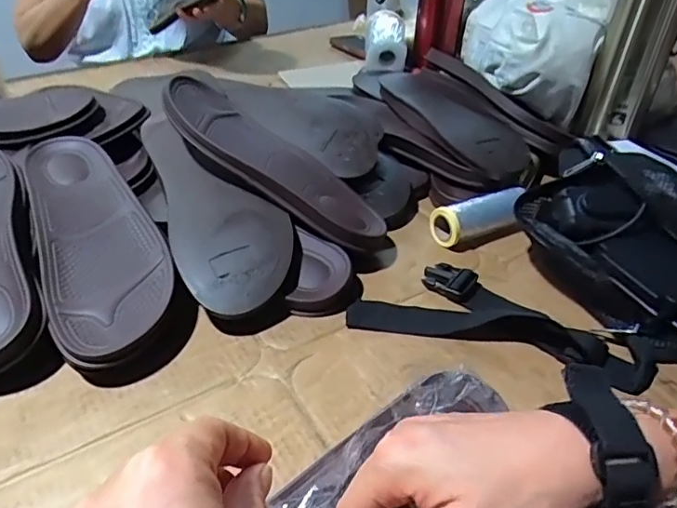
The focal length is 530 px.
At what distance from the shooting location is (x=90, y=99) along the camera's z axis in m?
0.609

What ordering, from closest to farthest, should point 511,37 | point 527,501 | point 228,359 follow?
point 527,501
point 228,359
point 511,37

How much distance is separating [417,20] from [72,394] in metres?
0.812

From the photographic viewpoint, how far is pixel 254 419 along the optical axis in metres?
0.367

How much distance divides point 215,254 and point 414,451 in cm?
26.3

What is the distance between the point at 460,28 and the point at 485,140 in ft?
1.134

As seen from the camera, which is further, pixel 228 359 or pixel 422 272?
pixel 422 272

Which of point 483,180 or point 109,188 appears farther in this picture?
point 483,180

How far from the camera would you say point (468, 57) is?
0.858 metres

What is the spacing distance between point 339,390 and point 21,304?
24.6cm

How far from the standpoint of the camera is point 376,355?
0.421 meters

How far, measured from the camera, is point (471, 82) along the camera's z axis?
0.711 m

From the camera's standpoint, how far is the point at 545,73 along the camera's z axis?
66.8cm

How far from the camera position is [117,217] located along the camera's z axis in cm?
46.2

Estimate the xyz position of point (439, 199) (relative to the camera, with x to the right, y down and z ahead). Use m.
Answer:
(0.111, -0.060, 0.582)

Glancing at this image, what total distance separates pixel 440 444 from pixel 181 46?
1.030m

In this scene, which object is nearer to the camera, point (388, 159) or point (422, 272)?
point (422, 272)

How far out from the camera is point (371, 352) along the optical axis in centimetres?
42.4

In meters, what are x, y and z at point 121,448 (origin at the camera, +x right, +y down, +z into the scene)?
(-0.144, 0.129, 0.347)

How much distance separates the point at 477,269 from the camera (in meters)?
0.508

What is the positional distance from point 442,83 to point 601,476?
613mm

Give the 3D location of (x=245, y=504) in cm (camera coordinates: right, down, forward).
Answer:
(-3.5, 9.5, 19.9)

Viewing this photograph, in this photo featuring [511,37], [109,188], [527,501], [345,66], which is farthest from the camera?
[345,66]
